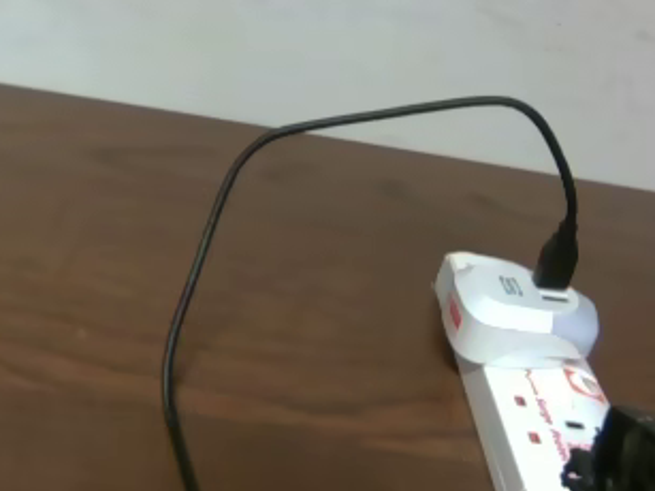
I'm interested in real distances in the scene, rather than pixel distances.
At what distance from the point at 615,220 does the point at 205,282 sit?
36.2 centimetres

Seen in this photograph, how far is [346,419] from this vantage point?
1.122 ft

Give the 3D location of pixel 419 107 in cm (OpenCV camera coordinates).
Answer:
(7.6, -11.7, 60.1)

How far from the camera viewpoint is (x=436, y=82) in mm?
607

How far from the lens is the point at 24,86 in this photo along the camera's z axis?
0.588m

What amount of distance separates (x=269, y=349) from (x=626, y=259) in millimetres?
306

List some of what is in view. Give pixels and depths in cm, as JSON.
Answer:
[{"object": "socket", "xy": [540, 455], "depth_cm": 31.9}]

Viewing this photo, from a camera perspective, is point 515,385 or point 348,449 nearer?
point 348,449

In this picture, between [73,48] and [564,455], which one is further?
[73,48]

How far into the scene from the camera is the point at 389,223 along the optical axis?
0.516 metres

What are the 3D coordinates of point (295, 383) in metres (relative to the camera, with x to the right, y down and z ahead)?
(-0.017, 0.070, 0.355)

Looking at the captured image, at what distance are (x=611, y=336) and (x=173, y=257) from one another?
27.5cm

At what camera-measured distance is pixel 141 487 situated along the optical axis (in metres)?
0.281

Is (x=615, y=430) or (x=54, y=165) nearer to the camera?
(x=615, y=430)

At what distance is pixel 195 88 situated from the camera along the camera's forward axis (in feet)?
1.961

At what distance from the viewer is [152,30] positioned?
56.7 cm

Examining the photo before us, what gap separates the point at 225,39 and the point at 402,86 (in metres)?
0.157

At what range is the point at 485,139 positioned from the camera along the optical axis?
63.8cm
